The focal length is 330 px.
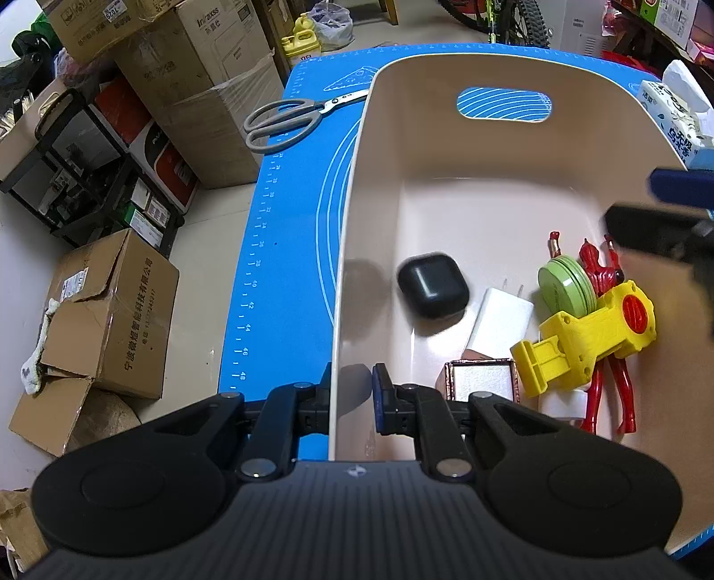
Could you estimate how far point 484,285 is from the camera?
0.766 feet

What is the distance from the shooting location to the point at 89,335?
0.565 meters

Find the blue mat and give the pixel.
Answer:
[290,214]

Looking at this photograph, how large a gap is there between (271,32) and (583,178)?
112.3 cm

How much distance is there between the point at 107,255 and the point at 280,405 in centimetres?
84.1

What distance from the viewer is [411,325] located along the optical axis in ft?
0.753

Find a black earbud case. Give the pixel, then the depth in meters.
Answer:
(432, 286), 0.213 meters

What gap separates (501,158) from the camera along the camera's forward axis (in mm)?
256

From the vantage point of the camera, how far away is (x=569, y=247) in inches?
9.07

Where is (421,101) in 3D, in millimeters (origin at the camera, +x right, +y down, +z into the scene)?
(48, -143, 219)

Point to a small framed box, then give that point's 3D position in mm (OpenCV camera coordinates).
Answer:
(482, 379), at (62, 44, 155)

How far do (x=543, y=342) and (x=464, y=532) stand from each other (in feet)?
0.460

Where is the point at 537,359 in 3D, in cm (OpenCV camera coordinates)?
(9.0, 3.4, 14.8)

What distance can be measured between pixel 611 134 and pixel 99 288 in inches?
36.26

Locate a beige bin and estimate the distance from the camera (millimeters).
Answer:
[357, 188], 147 millimeters

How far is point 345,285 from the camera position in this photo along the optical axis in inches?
4.89

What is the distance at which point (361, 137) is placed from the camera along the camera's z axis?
0.155 metres

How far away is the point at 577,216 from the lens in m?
0.240

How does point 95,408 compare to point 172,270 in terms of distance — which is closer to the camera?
point 95,408

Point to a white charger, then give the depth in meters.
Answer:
(500,321), 0.196 meters

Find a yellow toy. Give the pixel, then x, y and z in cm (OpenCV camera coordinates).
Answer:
(589, 339), at (12.6, 2.6, 14.8)

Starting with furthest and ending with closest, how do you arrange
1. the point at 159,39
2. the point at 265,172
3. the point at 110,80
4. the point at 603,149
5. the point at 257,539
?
the point at 110,80, the point at 159,39, the point at 265,172, the point at 603,149, the point at 257,539

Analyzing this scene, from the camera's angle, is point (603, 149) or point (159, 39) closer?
point (603, 149)
